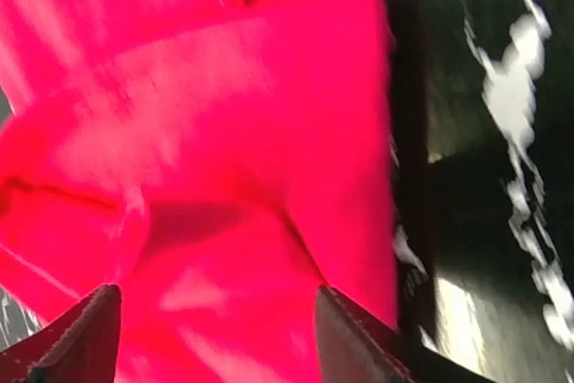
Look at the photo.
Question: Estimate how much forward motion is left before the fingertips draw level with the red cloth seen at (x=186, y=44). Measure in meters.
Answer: 0.072

